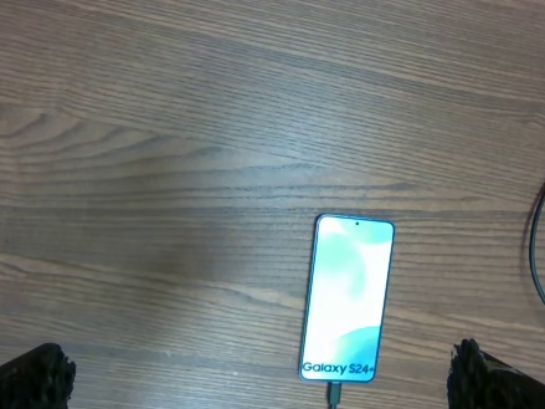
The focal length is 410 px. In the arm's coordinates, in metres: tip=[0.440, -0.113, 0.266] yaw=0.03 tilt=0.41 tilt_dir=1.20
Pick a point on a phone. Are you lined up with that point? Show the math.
Phone: at (349, 298)
Going straight down, the gripper lands at: (213, 236)
Offset right in the picture ~ 0.126 m
Offset up in the picture ~ -0.058 m
Picture right, in the arm's axes = (cos(yaw), sin(yaw)) = (cos(0.03), sin(0.03)) = (1.000, 0.030)
Picture up, in the arm's axes = (-sin(yaw), cos(yaw)) = (-0.030, 1.000)
Move = offset right * picture right + offset up * picture up = 0.126 * (1.000, 0.030) + (-0.058) * (-0.030, 1.000) = (0.128, -0.054) m
Goal = tip + move = (0.440, -0.113) + (0.128, -0.054) = (0.568, -0.167) m
Length of the move = sqrt(0.128**2 + (-0.054)**2) = 0.139 m
Lined up (within 0.02 m)? 0.139 >= 0.02, so no
